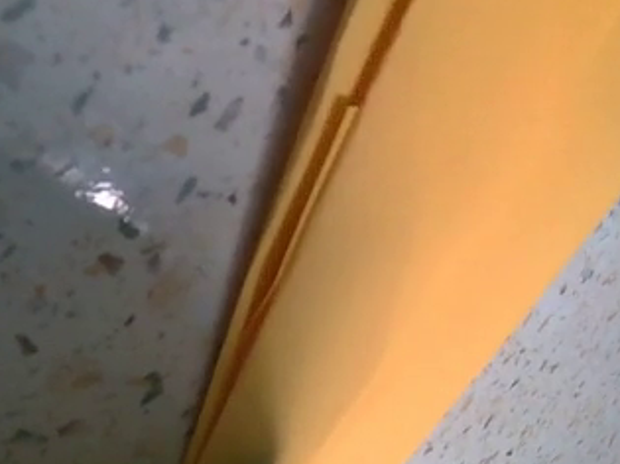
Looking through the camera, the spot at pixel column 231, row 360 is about 77 millimeters away.
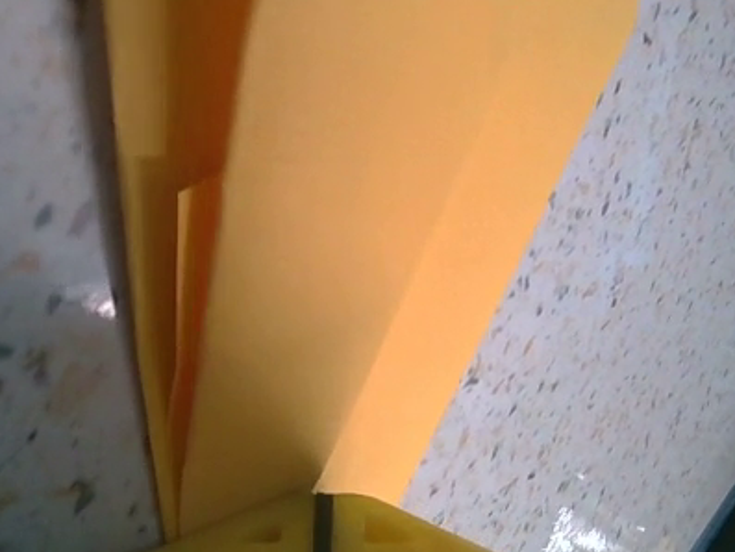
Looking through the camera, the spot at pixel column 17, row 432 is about 59 millimeters away.
